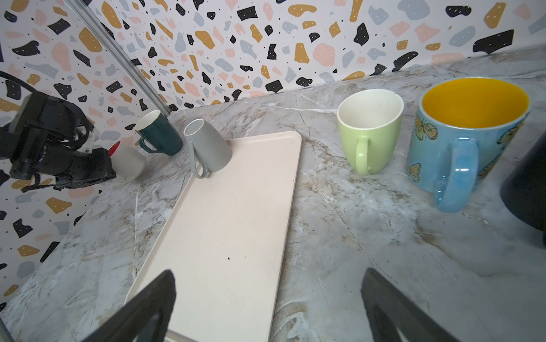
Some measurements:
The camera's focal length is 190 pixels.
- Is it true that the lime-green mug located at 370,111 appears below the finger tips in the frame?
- No
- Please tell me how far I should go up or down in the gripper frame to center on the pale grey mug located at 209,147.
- Down 6.0 centimeters
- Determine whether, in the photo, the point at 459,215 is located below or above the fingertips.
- Above
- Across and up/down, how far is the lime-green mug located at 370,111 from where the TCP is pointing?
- Right 15.5 centimeters / up 3.2 centimeters
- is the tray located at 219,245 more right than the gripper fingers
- No
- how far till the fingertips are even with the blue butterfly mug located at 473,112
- 17.5 centimeters
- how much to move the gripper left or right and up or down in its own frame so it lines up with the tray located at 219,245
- Left 9.1 centimeters / down 17.5 centimeters
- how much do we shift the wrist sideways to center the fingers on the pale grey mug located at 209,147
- Left 13.5 centimeters
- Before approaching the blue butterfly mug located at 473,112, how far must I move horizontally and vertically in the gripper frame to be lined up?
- Right 24.5 centimeters / up 4.3 centimeters
